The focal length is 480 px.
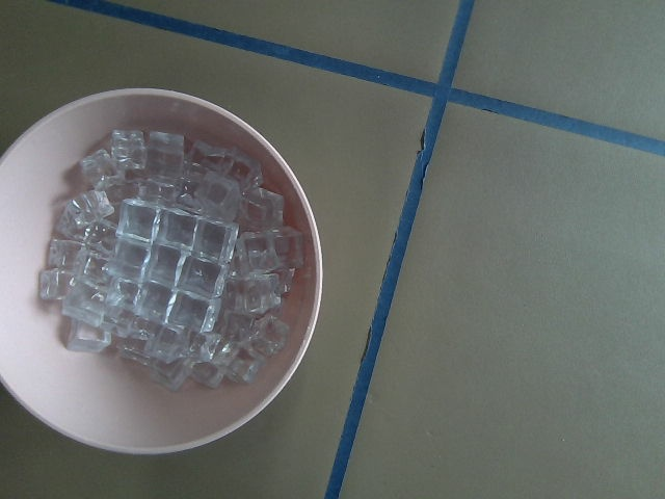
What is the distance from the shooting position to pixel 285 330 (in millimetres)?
310

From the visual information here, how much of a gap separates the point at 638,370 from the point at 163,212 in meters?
0.35

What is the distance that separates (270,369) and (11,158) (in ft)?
0.63

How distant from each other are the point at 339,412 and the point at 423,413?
2.44 inches

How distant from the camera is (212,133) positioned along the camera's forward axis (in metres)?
0.30

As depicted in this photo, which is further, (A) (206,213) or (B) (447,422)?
(B) (447,422)

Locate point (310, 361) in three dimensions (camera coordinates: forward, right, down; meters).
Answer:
(0.356, -0.017, 0.084)

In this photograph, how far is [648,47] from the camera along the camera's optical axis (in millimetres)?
339

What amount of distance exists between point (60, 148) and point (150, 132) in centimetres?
5.2

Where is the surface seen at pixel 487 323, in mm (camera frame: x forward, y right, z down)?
(350, 112, 55)

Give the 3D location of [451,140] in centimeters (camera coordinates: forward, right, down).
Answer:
(34.7, 8.5, -7.7)

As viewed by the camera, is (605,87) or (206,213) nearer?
(206,213)

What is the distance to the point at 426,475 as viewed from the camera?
1.164 feet

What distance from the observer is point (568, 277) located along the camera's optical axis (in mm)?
347

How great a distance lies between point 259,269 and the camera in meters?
0.31

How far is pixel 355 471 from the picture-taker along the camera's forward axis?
357mm

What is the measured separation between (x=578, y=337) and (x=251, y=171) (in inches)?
10.21

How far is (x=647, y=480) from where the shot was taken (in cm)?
34.9

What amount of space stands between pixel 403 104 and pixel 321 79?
6.2 centimetres

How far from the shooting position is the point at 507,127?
34.5 centimetres

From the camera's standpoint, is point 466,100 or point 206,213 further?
point 466,100
